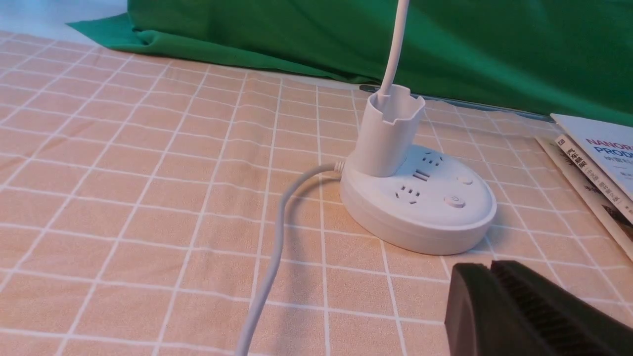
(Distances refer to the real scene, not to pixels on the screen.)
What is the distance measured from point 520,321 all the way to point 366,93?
543 mm

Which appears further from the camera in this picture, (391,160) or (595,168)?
(595,168)

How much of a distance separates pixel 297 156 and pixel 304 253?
0.446ft

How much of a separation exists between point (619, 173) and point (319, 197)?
0.30 meters

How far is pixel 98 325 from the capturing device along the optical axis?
256 millimetres

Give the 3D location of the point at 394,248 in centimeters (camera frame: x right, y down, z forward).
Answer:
(6.0, 5.2, 35.6)

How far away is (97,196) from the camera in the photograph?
346 millimetres

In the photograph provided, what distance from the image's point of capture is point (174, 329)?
263 millimetres

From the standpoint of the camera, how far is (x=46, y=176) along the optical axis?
0.35m

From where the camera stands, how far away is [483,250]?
373mm

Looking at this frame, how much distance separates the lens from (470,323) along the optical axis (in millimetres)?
99

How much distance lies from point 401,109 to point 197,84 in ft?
0.92

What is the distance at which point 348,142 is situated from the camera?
0.49 meters

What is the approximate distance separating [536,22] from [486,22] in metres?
0.07

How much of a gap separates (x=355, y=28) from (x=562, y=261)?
389 mm

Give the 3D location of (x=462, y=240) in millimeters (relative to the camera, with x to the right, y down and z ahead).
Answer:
(114, 46, 358)

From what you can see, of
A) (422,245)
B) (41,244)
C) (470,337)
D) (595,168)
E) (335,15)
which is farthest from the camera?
(335,15)

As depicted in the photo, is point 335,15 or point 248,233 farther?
point 335,15

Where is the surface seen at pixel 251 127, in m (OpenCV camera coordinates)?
(-0.072, -0.060, 0.478)

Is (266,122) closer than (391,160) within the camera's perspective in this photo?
No

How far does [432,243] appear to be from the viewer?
0.35m

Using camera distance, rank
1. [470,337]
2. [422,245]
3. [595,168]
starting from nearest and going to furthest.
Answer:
[470,337], [422,245], [595,168]

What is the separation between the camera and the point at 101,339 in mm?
249
